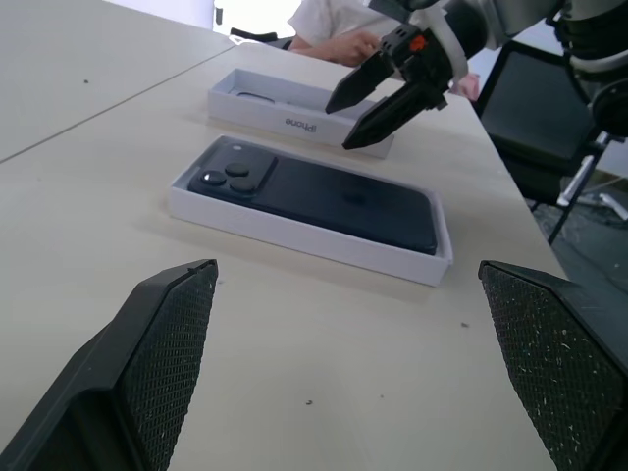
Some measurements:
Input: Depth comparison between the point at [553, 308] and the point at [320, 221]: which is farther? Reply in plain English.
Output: The point at [320, 221] is deeper.
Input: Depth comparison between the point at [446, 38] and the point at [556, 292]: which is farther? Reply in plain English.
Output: The point at [446, 38] is deeper.
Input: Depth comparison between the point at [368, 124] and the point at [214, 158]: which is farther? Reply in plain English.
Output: The point at [368, 124] is deeper.
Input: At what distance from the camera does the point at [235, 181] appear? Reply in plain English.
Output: 23.5 centimetres, roughly.
